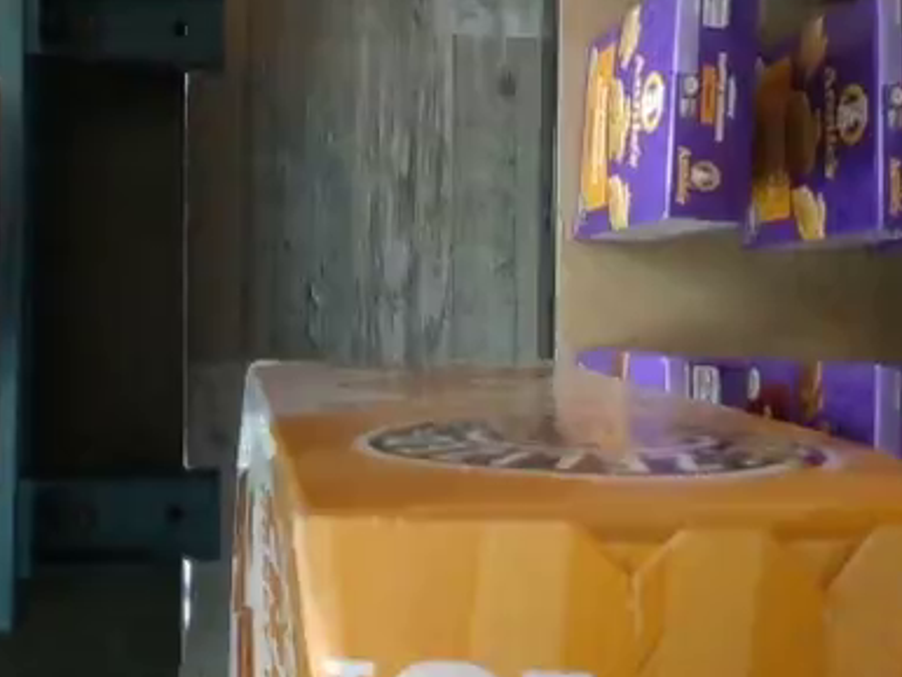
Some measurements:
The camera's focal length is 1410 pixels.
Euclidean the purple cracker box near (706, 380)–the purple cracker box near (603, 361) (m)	0.137
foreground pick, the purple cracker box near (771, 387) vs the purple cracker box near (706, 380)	purple cracker box near (706, 380)
